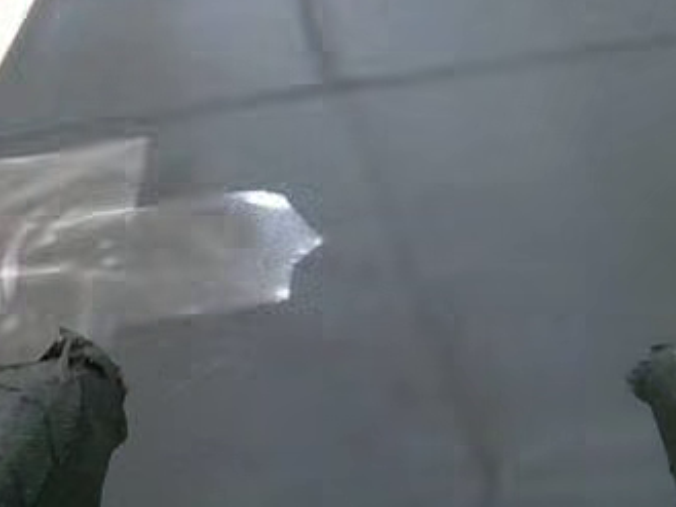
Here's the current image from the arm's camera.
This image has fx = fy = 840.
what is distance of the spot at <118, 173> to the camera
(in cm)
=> About 33 centimeters
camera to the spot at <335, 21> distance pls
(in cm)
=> About 42 centimeters
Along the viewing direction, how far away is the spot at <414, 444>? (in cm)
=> About 21 centimeters
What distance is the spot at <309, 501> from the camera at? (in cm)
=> About 20 centimeters
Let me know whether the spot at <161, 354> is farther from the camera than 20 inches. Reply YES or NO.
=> NO
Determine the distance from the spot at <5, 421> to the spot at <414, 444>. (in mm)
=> About 152 millimeters
